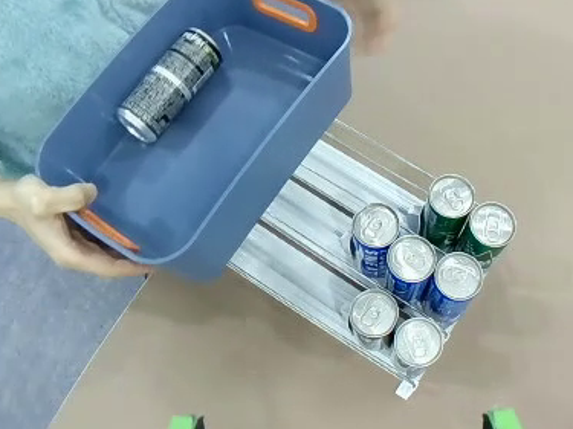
- distance camera to the point at <518, 0> (inches): 32.8
- proximity winner the point at <231, 364> vs the point at <479, 55>: point at <231, 364>
- farther from lens, the point at <43, 290> or the point at <266, 315>: point at <43, 290>
- estimated depth of the point at <77, 109> (inches): 21.0
- depth reading for the point at <229, 16> (inches): 24.6
